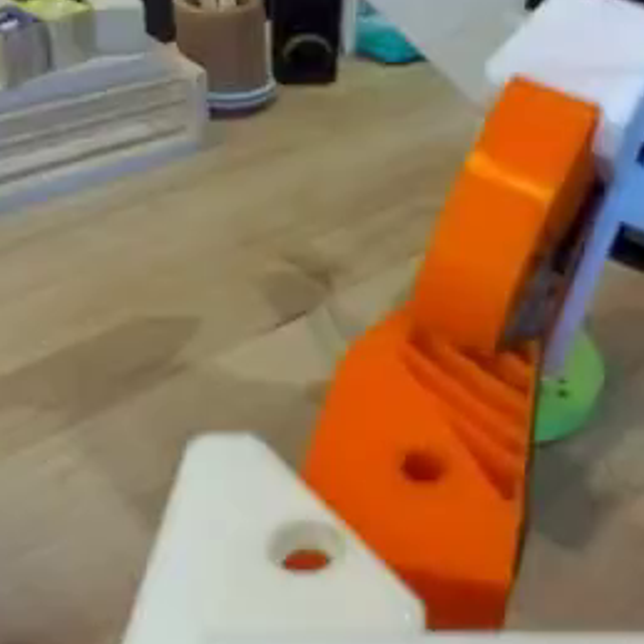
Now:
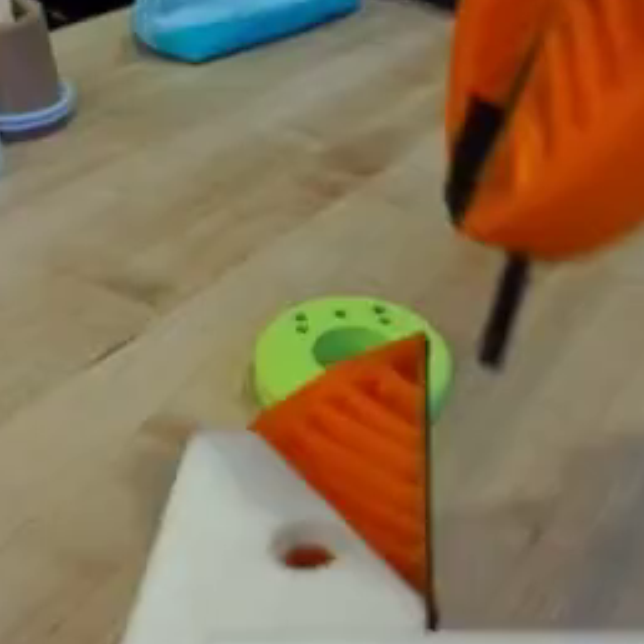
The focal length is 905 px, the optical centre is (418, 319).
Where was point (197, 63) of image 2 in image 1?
[395, 64]
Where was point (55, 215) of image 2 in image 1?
[250, 189]
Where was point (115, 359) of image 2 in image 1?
[289, 329]
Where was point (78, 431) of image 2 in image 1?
[249, 389]
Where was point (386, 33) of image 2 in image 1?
hidden
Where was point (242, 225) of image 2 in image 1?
[419, 220]
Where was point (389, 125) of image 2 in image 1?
hidden
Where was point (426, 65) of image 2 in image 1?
hidden
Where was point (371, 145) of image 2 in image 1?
hidden
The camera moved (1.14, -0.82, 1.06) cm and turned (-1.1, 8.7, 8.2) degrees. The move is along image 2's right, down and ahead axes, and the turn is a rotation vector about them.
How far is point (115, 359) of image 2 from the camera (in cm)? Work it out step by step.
Match in image 1: (289, 329)
Lens distortion: small
Corrected for the turn = (289, 329) rotated by (1.1, -8.7, -8.2) degrees = (147, 341)
Shift in x = 147 - 115 = 32 px
Pixels from centre = 147 - 418 = -271 px
Depth = (focal length · move right - pixels from centre · move ahead) / shift = (905 · 1.14 - (-271) · 1.06) / 32 = (1031.7 - (-287.26)) / 32 = 1318.96 / 32 = 41.2 cm
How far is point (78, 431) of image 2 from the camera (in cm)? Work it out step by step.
Match in image 1: (249, 389)
Lens distortion: small
Corrected for the turn = (249, 389) rotated by (1.1, -8.7, -8.2) degrees = (114, 408)
Shift in x = 114 - 78 = 36 px
Pixels from centre = 114 - 418 = -304 px
Depth = (focal length · move right - pixels from centre · move ahead) / shift = (905 · 1.14 - (-304) · 1.06) / 36 = (1031.7 - (-322.24)) / 36 = 1353.94 / 36 = 37.6 cm
